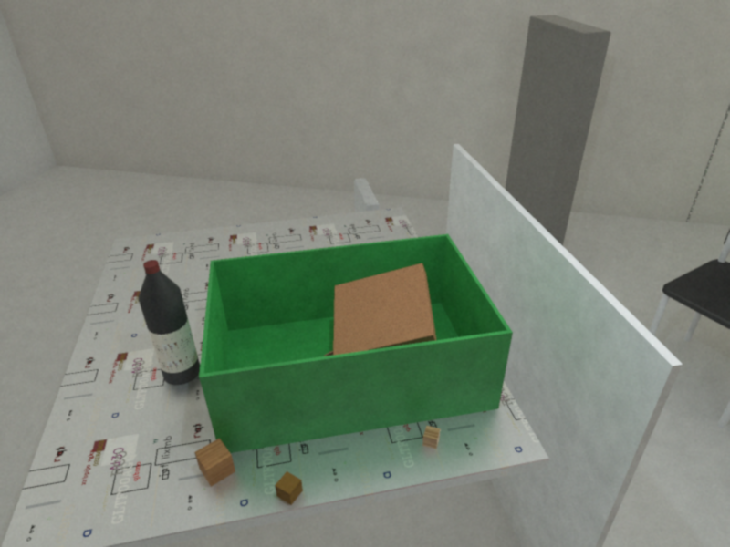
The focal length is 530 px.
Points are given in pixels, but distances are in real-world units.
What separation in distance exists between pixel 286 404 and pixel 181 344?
1.034 ft

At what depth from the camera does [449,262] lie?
1.35m

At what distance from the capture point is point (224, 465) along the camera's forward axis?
1.01m

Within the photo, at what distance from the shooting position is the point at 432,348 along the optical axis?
1018 millimetres

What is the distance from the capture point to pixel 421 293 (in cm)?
115.2

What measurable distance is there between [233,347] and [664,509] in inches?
63.34

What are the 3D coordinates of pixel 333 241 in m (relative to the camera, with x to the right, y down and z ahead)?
(-0.106, -0.109, 1.773)

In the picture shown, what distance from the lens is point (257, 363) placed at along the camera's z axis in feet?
4.22

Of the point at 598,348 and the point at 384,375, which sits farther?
the point at 598,348

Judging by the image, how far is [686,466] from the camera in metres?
1.99

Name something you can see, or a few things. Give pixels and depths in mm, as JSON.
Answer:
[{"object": "block", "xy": [214, 461], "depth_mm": 995}, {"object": "bottle", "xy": [168, 325], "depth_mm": 1138}, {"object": "box", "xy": [383, 311], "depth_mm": 1151}]

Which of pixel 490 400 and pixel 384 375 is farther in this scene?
pixel 490 400

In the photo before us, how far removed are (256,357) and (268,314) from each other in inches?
5.15

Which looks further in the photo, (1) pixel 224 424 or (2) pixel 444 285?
(2) pixel 444 285

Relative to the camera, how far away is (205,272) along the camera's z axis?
5.343 feet

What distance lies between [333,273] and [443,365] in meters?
0.43

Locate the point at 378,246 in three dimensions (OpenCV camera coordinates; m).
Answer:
(0.034, -0.068, 1.333)

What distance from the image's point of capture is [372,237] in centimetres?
179.0
